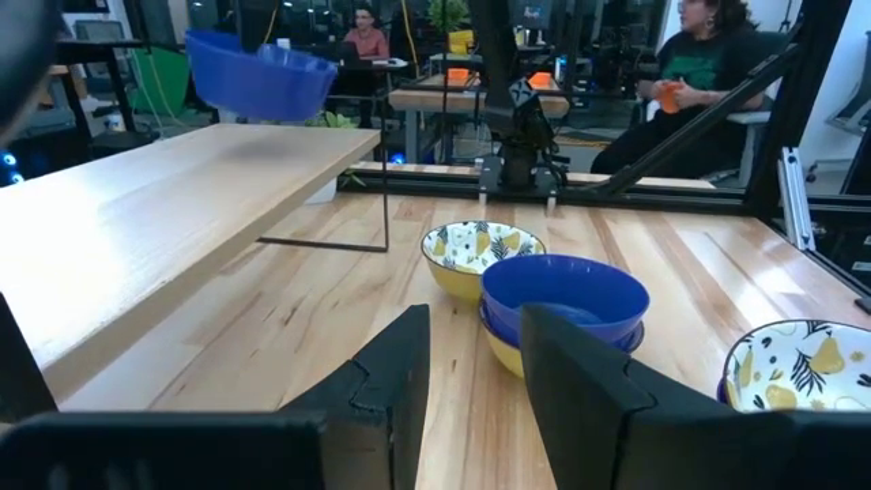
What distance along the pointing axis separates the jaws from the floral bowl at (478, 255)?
36.1 cm
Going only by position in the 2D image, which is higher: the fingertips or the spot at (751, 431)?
the fingertips
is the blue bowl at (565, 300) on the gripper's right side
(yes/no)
yes
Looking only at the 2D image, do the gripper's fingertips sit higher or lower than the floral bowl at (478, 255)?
lower
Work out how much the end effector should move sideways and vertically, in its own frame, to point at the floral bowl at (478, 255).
right: 3.3 cm and down: 11.8 cm
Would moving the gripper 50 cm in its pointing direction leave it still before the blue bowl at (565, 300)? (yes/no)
no
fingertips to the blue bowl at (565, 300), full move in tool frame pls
right: 9.7 cm, down: 11.4 cm and forward: 24.3 cm
